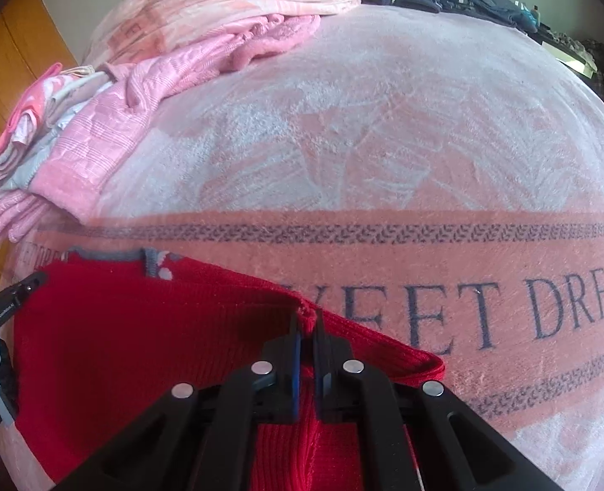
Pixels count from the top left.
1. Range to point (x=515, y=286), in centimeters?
11.9cm
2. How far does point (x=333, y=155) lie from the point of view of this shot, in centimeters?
19.6cm
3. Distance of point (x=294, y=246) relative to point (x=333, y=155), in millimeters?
85mm
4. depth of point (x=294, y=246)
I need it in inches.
6.5in
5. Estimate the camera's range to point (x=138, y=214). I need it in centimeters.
21.1cm
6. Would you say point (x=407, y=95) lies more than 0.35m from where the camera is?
no
